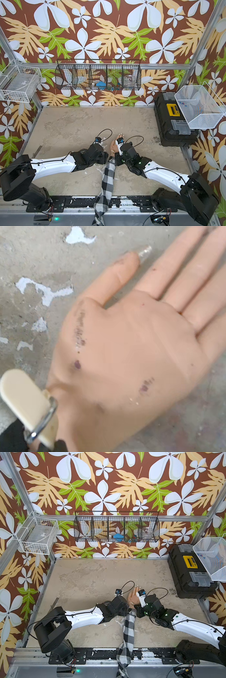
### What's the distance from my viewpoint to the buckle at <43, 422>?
It's roughly 87 mm from the lens.

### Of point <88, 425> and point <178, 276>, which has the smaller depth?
Going with point <88, 425>.

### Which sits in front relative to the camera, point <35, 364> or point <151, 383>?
Point <151, 383> is nearer the lens.

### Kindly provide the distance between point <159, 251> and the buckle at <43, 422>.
I get 185 mm.

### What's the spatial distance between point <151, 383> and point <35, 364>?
roughly 105 mm

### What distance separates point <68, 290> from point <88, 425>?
My estimate is 128 mm.

